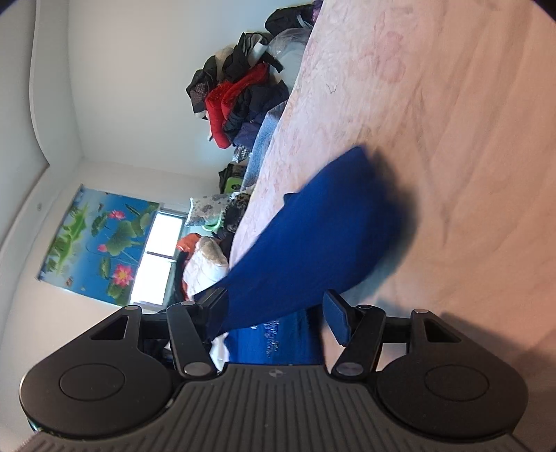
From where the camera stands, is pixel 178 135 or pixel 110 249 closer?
pixel 110 249

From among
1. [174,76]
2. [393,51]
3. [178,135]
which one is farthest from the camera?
[178,135]

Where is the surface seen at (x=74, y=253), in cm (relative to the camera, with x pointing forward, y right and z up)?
(204.4, -202.5, -20.6)

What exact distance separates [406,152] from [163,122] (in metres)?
2.784

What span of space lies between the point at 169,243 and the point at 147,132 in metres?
1.253

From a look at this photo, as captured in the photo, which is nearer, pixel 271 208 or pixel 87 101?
pixel 271 208

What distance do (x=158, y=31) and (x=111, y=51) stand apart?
0.535 m

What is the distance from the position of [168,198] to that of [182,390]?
9.876 ft

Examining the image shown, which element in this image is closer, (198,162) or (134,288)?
(134,288)

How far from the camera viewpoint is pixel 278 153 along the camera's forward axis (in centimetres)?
47.4

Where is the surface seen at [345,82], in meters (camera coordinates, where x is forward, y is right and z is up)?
(0.223, 0.071, 0.151)

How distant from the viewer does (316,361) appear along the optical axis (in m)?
0.176

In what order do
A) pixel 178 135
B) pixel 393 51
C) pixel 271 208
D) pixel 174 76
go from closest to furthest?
pixel 393 51 → pixel 271 208 → pixel 174 76 → pixel 178 135

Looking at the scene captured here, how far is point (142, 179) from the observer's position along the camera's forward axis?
2.781 meters

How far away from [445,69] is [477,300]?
115 mm

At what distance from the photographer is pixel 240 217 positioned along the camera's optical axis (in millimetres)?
858

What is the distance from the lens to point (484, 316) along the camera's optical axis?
0.066 meters

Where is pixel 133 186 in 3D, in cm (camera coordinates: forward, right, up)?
(269.0, -166.6, 53.9)

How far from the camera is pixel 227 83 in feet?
5.058

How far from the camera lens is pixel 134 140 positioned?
253.1 cm

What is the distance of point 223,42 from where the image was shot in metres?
1.709

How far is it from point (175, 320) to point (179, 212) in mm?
2851

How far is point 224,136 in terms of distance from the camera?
1841 millimetres
